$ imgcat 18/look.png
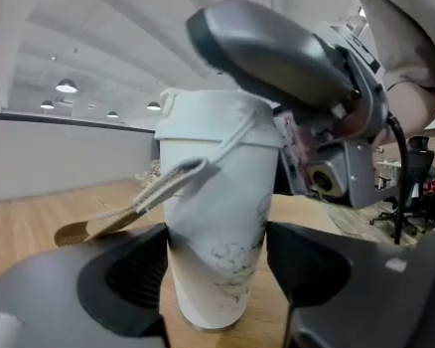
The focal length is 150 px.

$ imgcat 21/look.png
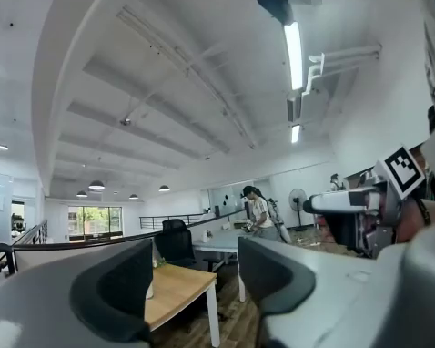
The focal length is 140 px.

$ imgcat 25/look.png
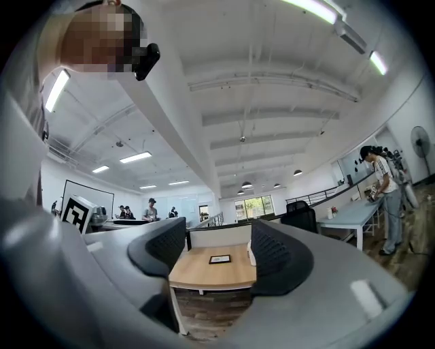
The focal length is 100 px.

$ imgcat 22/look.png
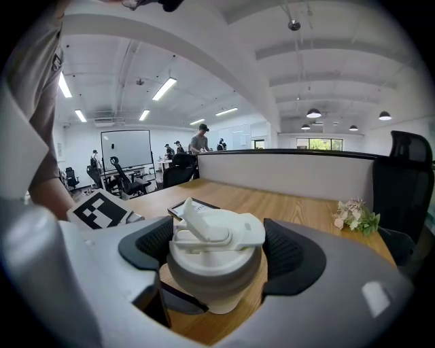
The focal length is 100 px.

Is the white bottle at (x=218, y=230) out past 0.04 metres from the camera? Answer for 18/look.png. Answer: Yes.
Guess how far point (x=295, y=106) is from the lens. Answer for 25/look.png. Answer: 2.44 metres.
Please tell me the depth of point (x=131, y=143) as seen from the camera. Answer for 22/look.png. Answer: 2.06 metres.
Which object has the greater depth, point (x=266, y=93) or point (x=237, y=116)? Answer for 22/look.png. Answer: Point (x=237, y=116).
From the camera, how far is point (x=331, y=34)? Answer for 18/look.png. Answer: 1.93 metres.
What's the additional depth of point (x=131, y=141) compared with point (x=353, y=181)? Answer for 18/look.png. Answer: 0.61 metres.
